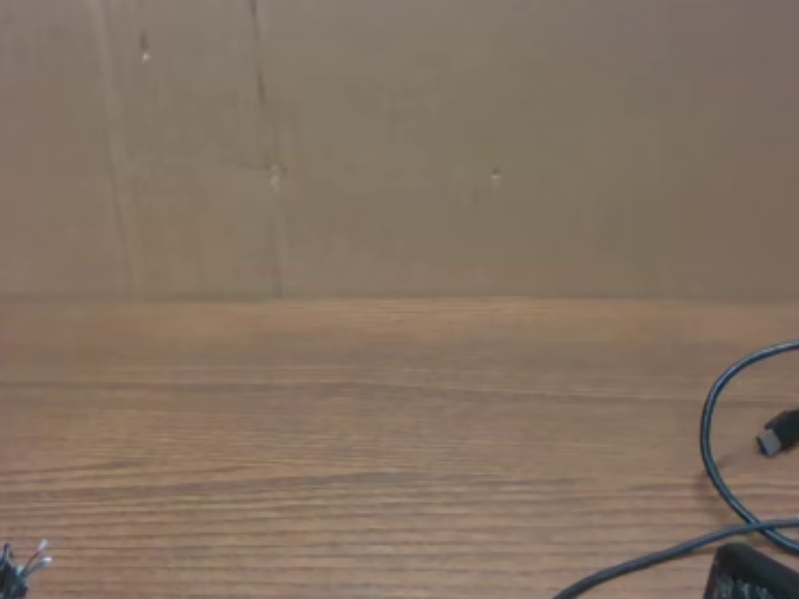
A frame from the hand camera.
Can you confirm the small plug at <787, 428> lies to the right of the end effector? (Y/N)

Y

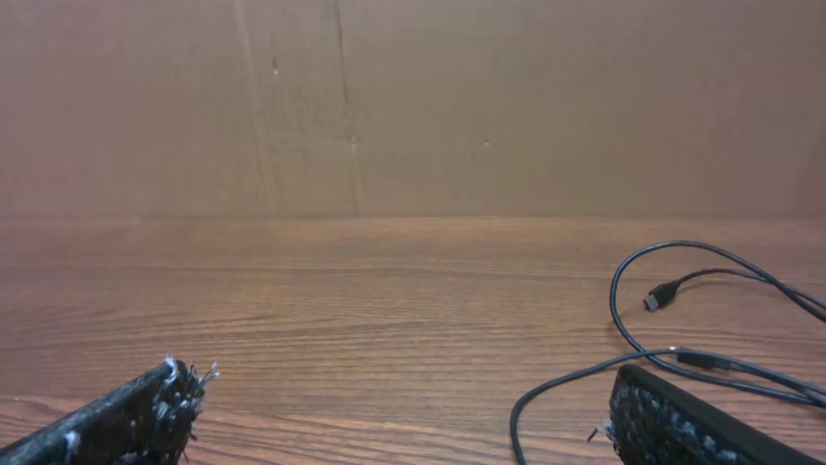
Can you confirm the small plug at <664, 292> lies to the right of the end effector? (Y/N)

Y

